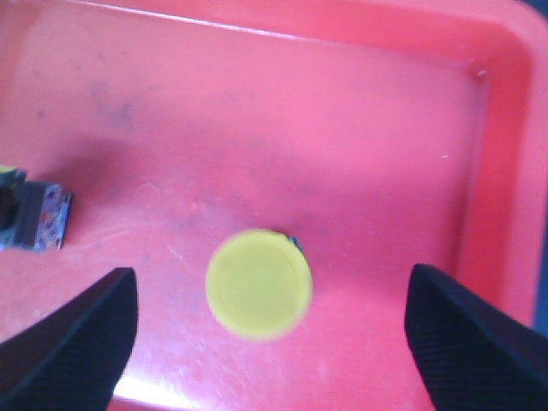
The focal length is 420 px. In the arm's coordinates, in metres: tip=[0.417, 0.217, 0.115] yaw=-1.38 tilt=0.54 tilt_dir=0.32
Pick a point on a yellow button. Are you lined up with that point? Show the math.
Yellow button: at (259, 278)
Going straight down, the gripper lands at: (277, 290)
Offset right in the image ≈ -0.006 m
Offset up in the image ≈ 0.004 m
Image right, in the arm's axes = (cos(yaw), sin(yaw)) = (cos(-1.38), sin(-1.38)) = (0.190, -0.982)
Image up, in the arm's axes = (-sin(yaw), cos(yaw)) = (0.982, 0.190)
Move = offset right × image right + offset up × image up = -0.006 × (0.190, -0.982) + 0.004 × (0.982, 0.190) = (0.003, 0.007) m
New position = tip + move = (0.417, 0.217) + (0.003, 0.007) = (0.420, 0.224) m
Distance to move = √(0.003² + 0.007²) = 0.008 m
Lined up (within 0.02 m)? 0.008 < 0.02, so yes
